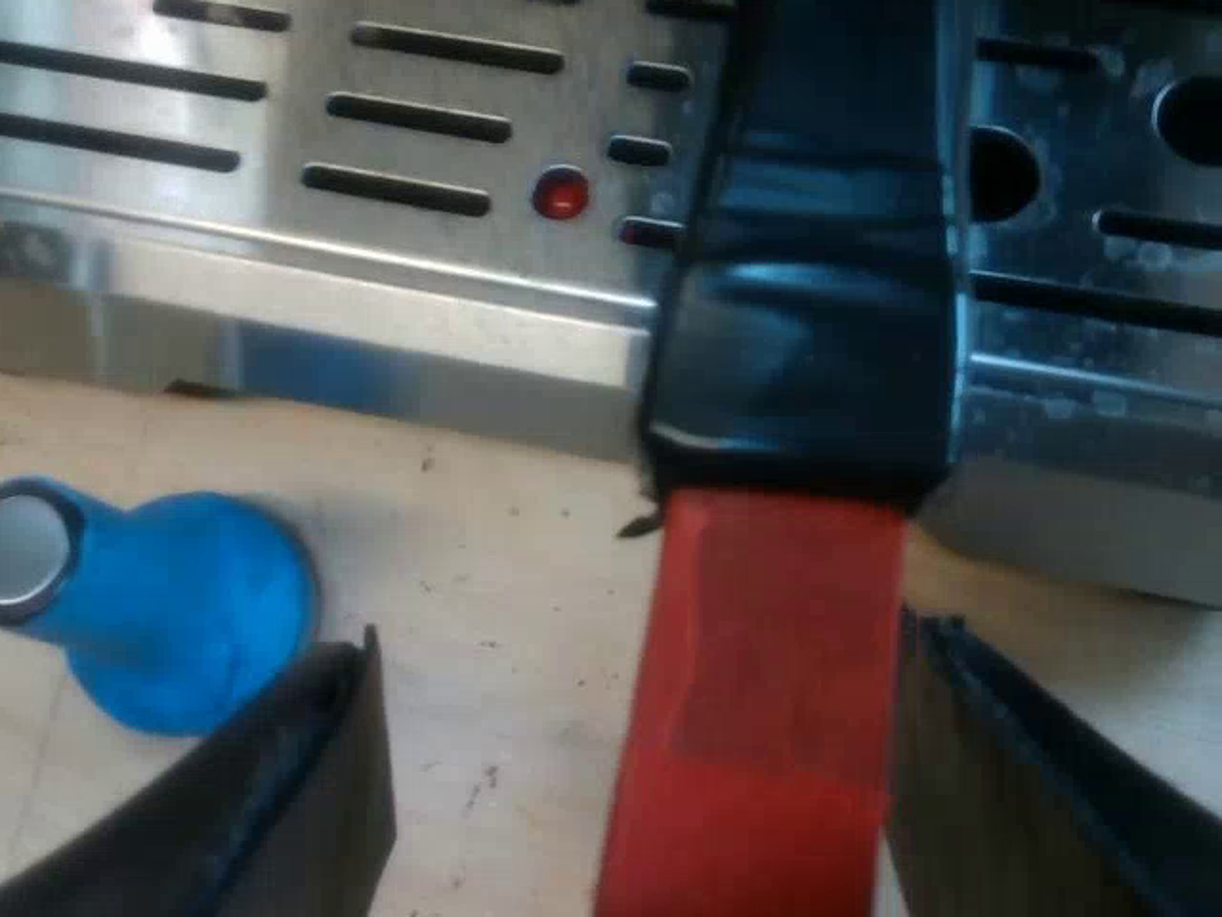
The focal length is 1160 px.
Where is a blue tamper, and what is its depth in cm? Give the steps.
Location: (172, 602)
Endpoints: (144, 732), (165, 498)
Size in pixels = √((165 − 144)² + (732 − 498)²) = 235 px
Physical size ≈ 4.6 cm
Distance from the camera = focal length × physical size ÷ size in pixels = 1160 × 4.6 ÷ 235 = 22.7 cm
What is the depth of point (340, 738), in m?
0.105
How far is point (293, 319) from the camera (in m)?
0.216
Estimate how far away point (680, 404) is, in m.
0.099
